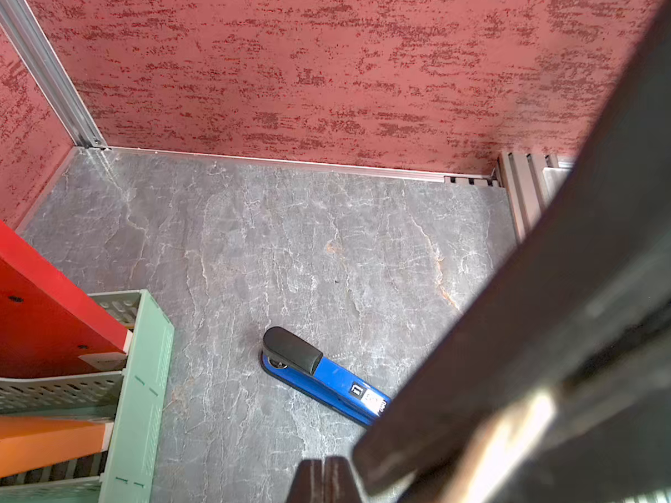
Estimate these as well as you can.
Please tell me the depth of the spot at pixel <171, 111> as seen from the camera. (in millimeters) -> 638 millimeters
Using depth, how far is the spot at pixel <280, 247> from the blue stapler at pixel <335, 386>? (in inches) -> 8.5 inches
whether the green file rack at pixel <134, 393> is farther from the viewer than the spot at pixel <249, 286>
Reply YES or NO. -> NO
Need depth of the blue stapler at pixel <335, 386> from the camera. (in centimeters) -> 37.4 centimeters
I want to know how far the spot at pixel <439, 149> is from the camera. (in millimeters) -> 650 millimeters
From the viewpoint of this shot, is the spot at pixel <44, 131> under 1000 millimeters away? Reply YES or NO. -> YES
